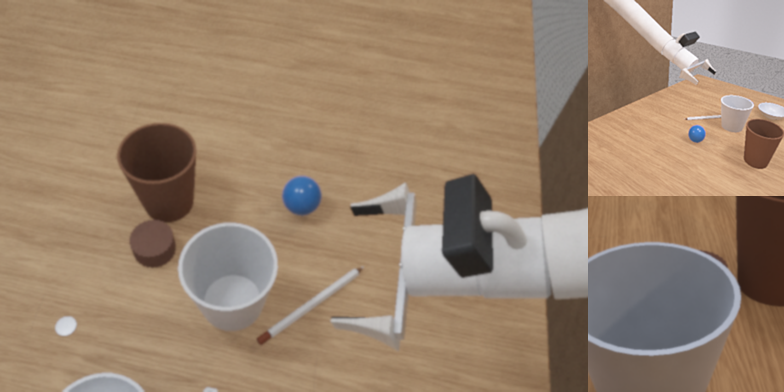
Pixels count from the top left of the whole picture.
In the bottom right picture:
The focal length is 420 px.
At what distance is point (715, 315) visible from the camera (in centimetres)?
24.3

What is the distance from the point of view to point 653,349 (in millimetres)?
286

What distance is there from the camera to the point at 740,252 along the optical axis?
328 mm

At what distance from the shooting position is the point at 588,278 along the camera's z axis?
9.31 inches

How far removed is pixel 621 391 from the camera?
0.209 metres

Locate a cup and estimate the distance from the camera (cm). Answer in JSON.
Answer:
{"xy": [650, 317], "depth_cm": 27.4}
